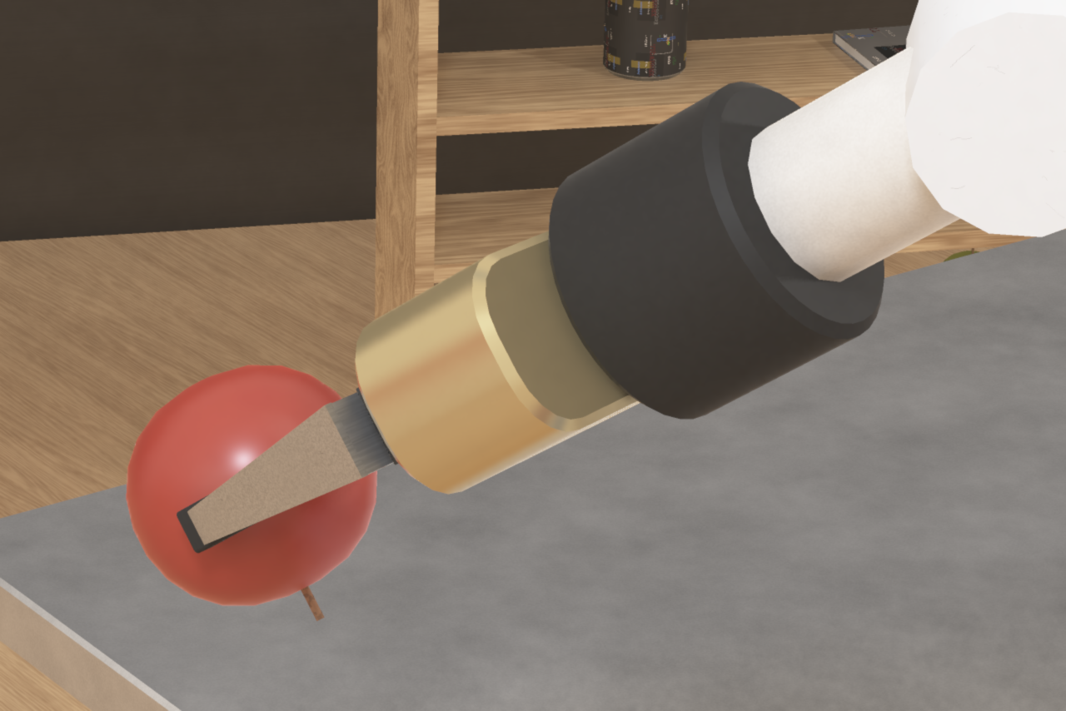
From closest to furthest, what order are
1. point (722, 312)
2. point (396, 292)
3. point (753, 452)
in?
point (722, 312) < point (753, 452) < point (396, 292)

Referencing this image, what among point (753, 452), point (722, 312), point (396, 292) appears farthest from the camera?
point (396, 292)

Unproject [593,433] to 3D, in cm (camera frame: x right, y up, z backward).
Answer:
(2.7, -3.5, -168.4)

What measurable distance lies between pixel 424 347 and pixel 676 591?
0.61 m

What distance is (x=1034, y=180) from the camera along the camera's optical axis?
0.90 meters

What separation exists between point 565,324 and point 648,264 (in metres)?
0.03

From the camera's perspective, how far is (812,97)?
3.27 metres

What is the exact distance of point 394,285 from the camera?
3339mm

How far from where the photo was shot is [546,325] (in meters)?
0.95

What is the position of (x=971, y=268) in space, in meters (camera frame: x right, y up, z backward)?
(0.223, 0.044, -1.886)

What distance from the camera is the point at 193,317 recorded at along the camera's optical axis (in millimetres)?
3882

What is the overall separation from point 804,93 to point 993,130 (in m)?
2.39

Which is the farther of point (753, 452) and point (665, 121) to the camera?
point (753, 452)

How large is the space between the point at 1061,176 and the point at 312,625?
65.9cm

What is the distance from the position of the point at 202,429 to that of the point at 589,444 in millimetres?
643

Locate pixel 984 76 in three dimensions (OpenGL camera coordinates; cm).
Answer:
(10.8, 6.7, -88.9)

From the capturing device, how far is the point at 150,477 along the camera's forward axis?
1045mm

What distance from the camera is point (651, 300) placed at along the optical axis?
3.103 feet

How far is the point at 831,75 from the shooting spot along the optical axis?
332.6 cm

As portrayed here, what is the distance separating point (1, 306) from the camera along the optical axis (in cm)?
389.5

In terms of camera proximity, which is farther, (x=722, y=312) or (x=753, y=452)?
(x=753, y=452)

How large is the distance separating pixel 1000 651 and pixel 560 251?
1.909 feet
